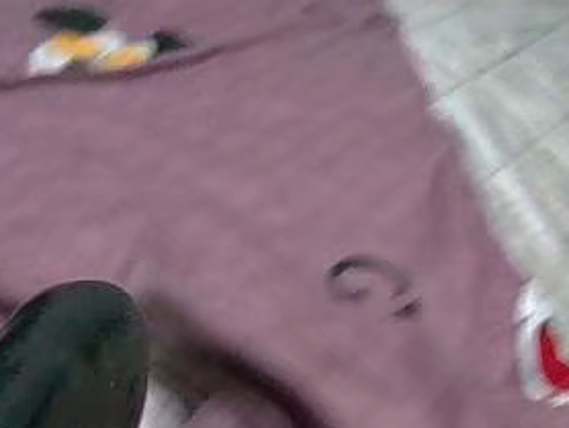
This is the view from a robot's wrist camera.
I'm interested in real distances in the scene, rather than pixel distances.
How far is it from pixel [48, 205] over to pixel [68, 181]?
30 millimetres.

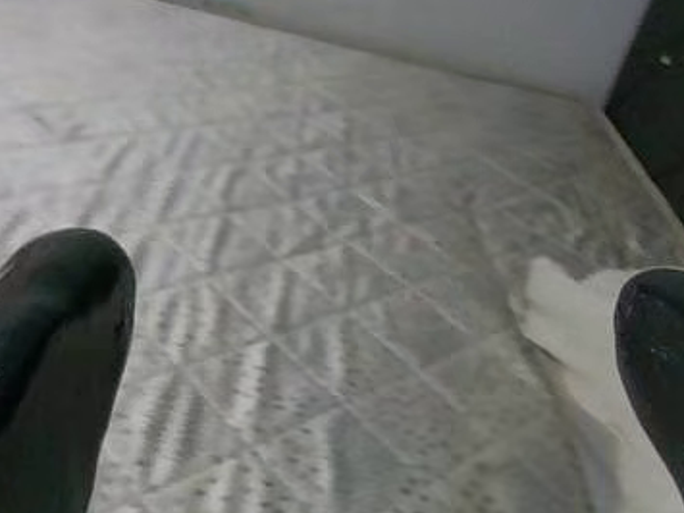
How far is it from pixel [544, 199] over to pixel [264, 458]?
665 millimetres.

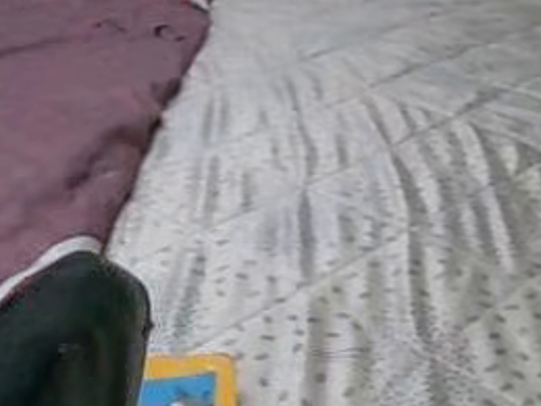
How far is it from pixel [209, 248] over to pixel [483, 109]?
338 millimetres.

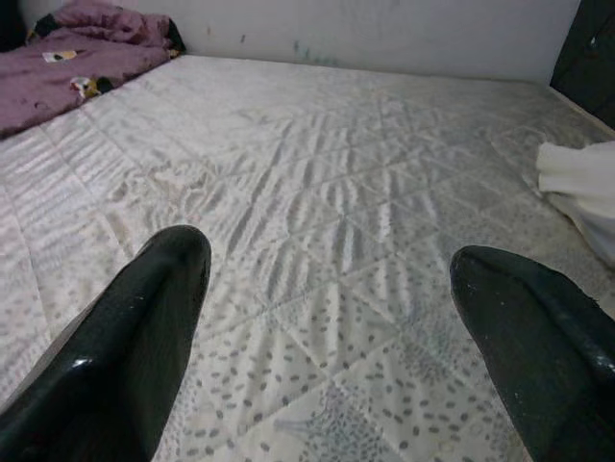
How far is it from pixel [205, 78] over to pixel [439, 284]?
982 millimetres.

